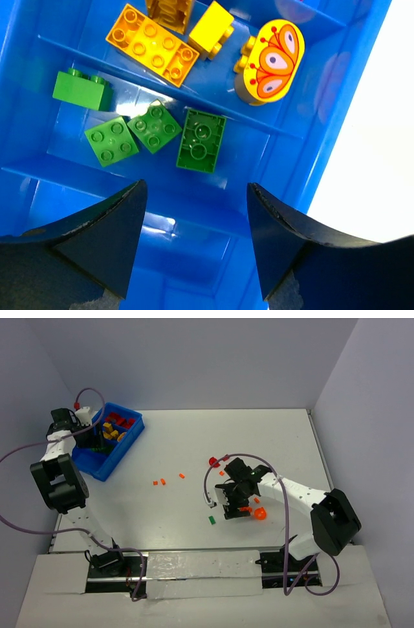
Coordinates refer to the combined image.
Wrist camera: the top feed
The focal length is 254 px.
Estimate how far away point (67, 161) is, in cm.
20.7
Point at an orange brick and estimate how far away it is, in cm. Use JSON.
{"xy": [152, 45], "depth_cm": 18.9}
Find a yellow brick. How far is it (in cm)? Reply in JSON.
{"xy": [212, 29], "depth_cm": 18.3}
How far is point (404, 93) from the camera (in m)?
0.254
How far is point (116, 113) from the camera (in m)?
0.211
